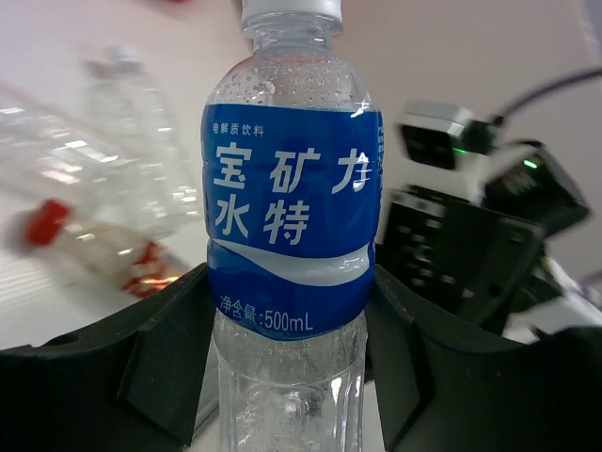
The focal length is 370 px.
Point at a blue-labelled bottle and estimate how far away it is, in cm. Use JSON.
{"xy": [292, 134], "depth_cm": 9.5}
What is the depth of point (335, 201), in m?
0.103
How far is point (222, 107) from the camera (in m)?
0.099
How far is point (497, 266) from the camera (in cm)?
22.5
